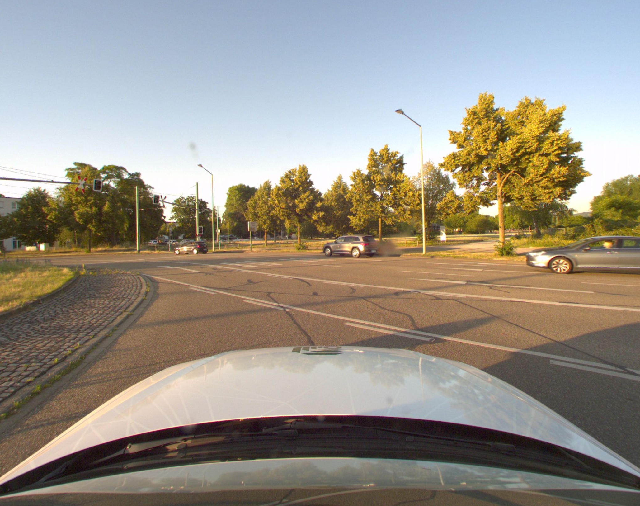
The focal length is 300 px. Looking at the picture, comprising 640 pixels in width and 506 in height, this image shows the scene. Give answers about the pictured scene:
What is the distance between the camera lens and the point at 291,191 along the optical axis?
31891 mm

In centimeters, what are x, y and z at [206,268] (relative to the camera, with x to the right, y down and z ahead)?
(-577, 76, 1524)

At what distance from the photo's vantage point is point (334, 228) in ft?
126

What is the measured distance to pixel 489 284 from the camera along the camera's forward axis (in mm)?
9426

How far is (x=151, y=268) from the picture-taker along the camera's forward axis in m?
15.8

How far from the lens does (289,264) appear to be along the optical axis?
16.7 meters

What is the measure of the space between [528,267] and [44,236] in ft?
200

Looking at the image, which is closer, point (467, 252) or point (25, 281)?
point (25, 281)

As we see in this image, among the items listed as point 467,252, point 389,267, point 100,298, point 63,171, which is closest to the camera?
point 100,298

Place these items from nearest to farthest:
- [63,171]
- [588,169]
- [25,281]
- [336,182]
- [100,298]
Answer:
[100,298]
[25,281]
[588,169]
[336,182]
[63,171]

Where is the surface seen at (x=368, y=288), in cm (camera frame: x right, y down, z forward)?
(139, 99, 886)

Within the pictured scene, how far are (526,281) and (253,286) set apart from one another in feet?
28.9

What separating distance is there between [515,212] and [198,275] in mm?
46495

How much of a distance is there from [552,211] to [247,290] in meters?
46.8

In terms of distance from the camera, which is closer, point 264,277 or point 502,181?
point 264,277

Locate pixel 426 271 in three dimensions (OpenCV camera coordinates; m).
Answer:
(4.38, 0.75, 12.65)

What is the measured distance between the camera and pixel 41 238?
147ft

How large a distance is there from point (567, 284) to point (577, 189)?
13839 mm

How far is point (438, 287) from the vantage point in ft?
29.2

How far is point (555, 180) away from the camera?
1639 cm

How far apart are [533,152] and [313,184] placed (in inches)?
845

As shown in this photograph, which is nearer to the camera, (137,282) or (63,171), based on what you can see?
(137,282)

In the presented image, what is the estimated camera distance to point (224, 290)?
8.74m
